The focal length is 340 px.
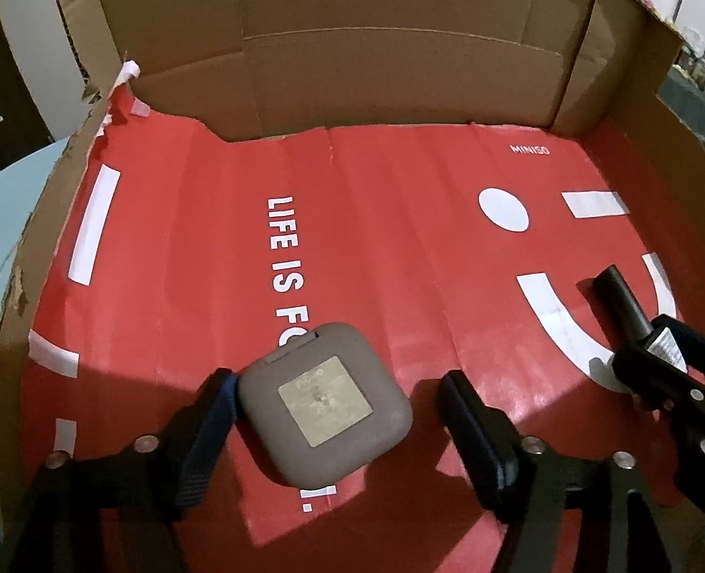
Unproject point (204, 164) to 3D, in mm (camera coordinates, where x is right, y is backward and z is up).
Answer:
(-80, -166, 67)

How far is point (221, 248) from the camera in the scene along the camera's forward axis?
14.8cm

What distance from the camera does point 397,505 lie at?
0.101 m

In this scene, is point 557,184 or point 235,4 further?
point 557,184

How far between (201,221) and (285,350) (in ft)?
0.269

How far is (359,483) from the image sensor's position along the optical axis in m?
0.105

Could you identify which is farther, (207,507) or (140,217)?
(140,217)

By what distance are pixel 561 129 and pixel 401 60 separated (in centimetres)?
14.3

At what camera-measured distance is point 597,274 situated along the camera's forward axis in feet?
0.514

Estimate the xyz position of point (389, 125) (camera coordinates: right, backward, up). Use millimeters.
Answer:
(24, -201, 103)

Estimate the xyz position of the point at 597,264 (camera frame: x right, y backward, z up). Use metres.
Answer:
(0.141, -0.161, 0.012)

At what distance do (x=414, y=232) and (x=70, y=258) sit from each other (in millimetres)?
149

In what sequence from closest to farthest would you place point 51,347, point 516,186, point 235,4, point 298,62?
point 51,347, point 235,4, point 298,62, point 516,186

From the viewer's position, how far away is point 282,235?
0.156 metres

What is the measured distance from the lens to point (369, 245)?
155mm

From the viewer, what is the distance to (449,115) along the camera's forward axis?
201 millimetres

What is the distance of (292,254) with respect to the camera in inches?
5.97

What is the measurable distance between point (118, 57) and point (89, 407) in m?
0.168

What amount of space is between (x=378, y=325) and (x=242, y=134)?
0.467ft

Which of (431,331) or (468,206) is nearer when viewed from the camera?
(431,331)

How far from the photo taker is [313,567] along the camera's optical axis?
88 mm

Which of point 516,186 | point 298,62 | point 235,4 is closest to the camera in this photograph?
point 235,4

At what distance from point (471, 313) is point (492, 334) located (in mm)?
13
